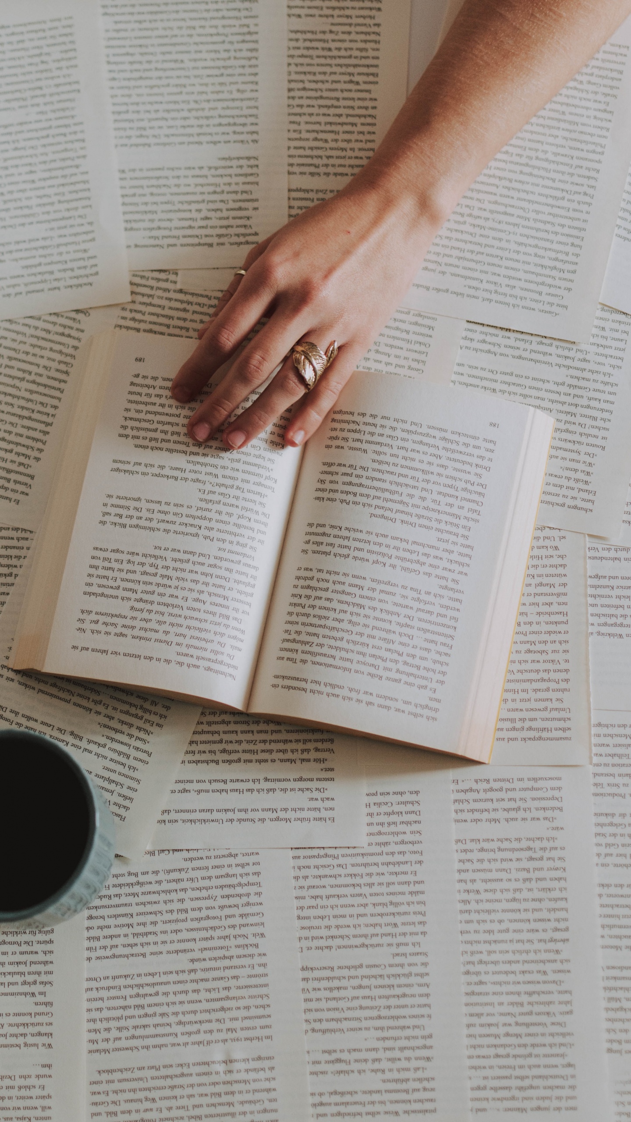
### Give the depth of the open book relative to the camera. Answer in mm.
~546 millimetres.

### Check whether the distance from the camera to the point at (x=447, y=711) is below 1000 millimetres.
Yes.

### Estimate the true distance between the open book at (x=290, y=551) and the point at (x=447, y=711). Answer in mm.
~109 millimetres.

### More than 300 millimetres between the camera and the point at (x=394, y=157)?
Yes.

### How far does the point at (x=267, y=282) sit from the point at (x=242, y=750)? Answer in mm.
~232 millimetres.

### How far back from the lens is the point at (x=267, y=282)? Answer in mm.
~537 millimetres.

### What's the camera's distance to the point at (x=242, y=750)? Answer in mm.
~557 millimetres.

